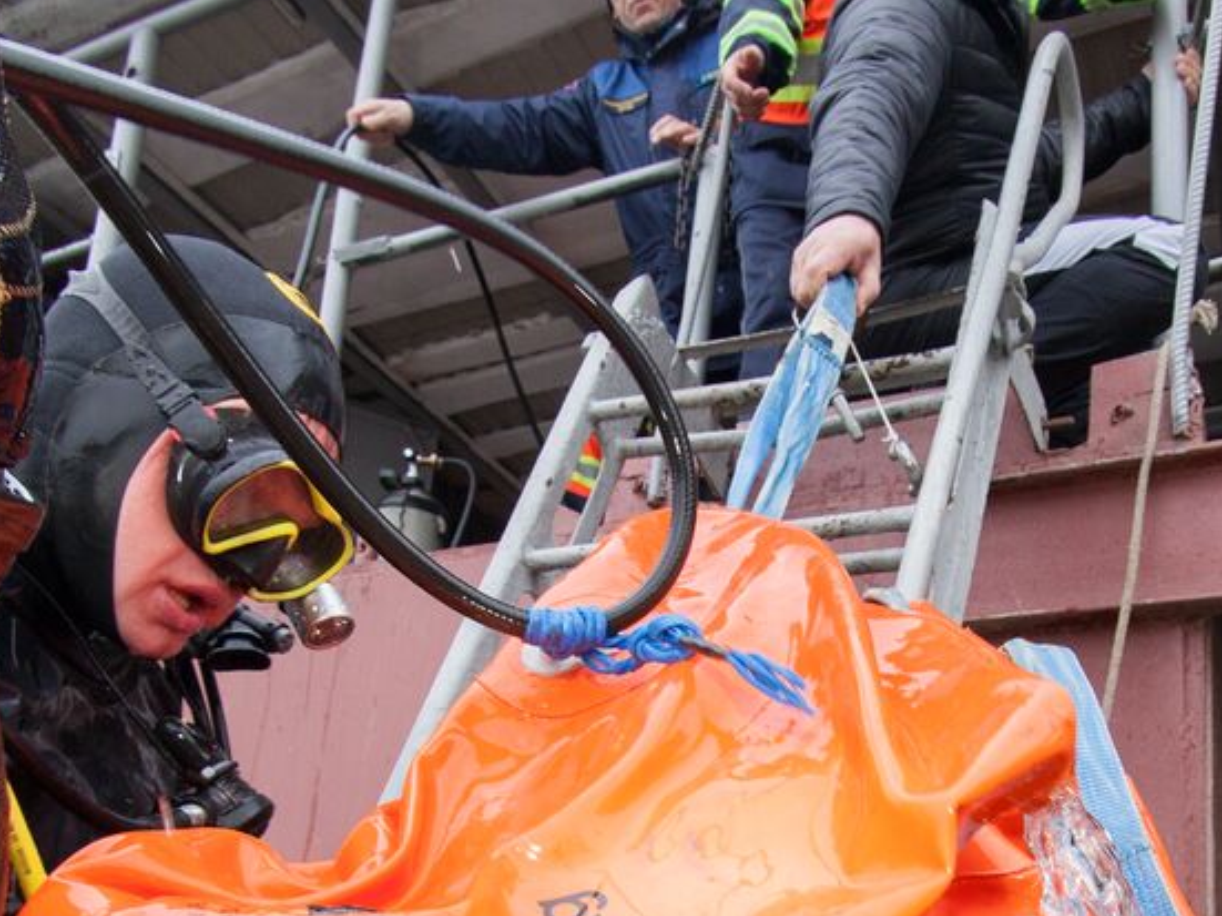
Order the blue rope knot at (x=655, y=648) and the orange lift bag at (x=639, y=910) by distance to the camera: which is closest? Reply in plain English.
Going with the orange lift bag.
